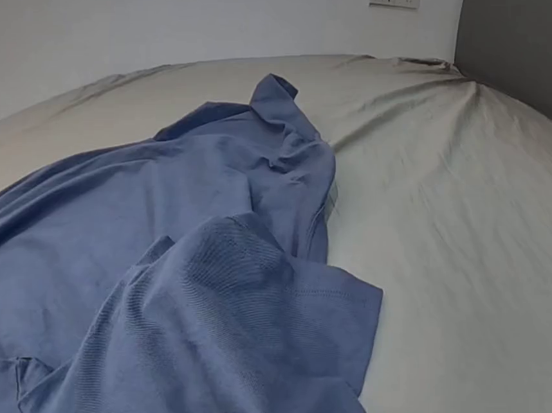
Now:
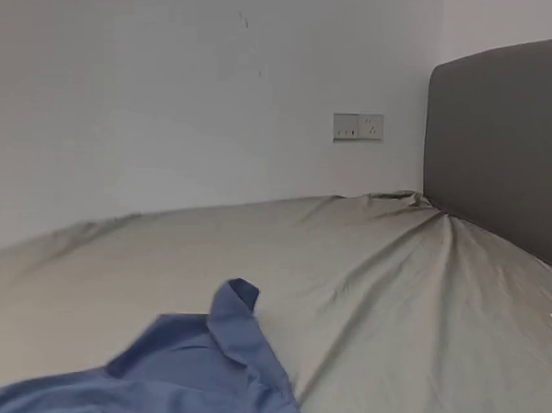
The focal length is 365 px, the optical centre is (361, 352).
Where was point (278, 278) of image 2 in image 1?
[311, 94]
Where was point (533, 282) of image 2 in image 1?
[545, 133]
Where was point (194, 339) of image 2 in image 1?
[237, 116]
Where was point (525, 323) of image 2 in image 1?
[532, 150]
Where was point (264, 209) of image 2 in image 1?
[295, 59]
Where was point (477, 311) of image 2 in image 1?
[489, 133]
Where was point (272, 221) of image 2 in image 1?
[303, 67]
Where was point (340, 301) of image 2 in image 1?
[366, 111]
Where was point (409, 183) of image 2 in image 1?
[441, 53]
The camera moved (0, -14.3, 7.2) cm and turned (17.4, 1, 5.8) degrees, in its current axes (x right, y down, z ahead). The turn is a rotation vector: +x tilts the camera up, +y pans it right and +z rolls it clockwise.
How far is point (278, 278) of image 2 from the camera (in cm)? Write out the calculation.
In image 1: (311, 94)
Lens distortion: too large to triangulate
Estimated depth ≈ 59.2 cm
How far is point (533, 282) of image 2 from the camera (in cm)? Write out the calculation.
In image 1: (545, 133)
Lens distortion: too large to triangulate
Estimated depth ≈ 60.7 cm
